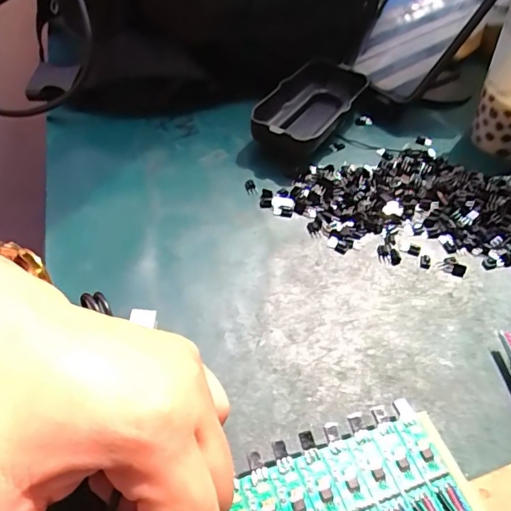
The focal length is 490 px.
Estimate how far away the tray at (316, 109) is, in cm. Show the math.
Opposite edges: (343, 66), (266, 150)
True size ≈ 8.4 cm
Apparent size = √((343 − 266)² + (150 − 66)²) = 114 px
Depth = focal length × true size / apparent size = 490 × 8.4 / 114 = 36.1 cm
